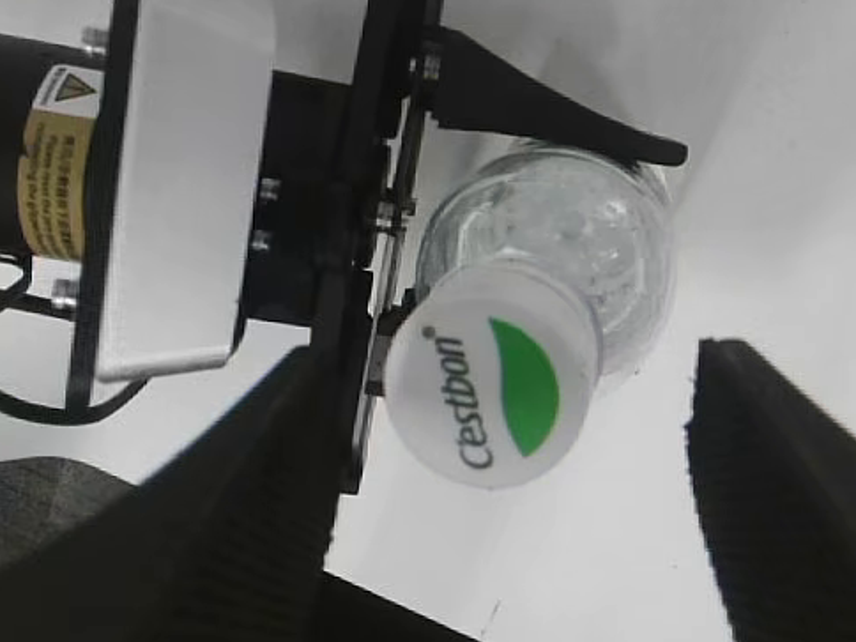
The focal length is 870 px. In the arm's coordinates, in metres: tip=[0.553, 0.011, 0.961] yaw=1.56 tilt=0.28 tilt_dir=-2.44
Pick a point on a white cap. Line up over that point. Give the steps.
White cap: pixel (492, 368)
Where the gripper would land: (523, 393)
Error right in the picture ≈ -0.005 m
Error up in the picture ≈ 0.004 m
Picture right, in the arm's axes = (cos(yaw), sin(yaw)) = (cos(1.56), sin(1.56)) = (0.011, 1.000)
Picture up, in the arm's axes = (-sin(yaw), cos(yaw)) = (-1.000, 0.011)
Move = error right · picture right + error up · picture up = -0.005 · (0.011, 1.000) + 0.004 · (-1.000, 0.011) = (-0.004, -0.005) m
Goal = tip + move = (0.553, 0.011) + (-0.004, -0.005) = (0.549, 0.006) m
Distance to move = √((-0.004)² + (-0.005)²) = 0.006 m
Already lined up (within 0.02 m)? 0.006 < 0.02, so yes
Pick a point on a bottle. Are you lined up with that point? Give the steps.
Bottle: pixel (563, 310)
Where the gripper would land: (523, 393)
Error right in the picture ≈ 0.004 m
Error up in the picture ≈ 0.011 m
Picture right, in the arm's axes = (cos(yaw), sin(yaw)) = (cos(1.56), sin(1.56)) = (0.011, 1.000)
Picture up, in the arm's axes = (-sin(yaw), cos(yaw)) = (-1.000, 0.011)
Move = error right · picture right + error up · picture up = 0.004 · (0.011, 1.000) + 0.011 · (-1.000, 0.011) = (-0.011, 0.004) m
Goal = tip + move = (0.553, 0.011) + (-0.011, 0.004) = (0.542, 0.015) m
Distance to move = √((-0.011)² + 0.004²) = 0.012 m
Lined up (within 0.02 m)? 0.012 < 0.02, so yes
